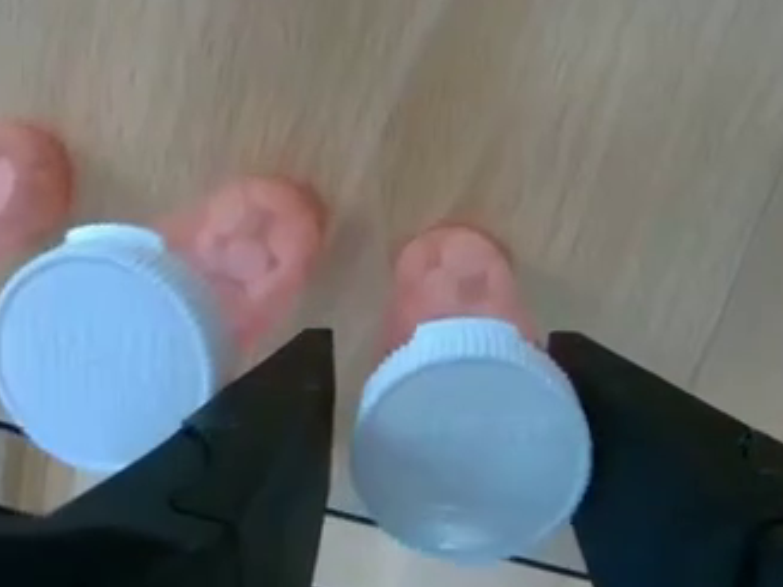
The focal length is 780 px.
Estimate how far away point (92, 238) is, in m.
0.087
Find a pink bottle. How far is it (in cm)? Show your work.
Location: (460, 408)
Endpoints: (377, 371), (587, 428)
Apparent size = sqrt((587 - 377)^2 + (428 - 371)^2) = 218 px
Real size: about 2.3 cm
Distance = focal length * real size / apparent size = 780 * 2.3 / 218 = 8.2 cm
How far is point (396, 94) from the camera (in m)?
0.130
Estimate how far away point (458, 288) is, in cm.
12.6
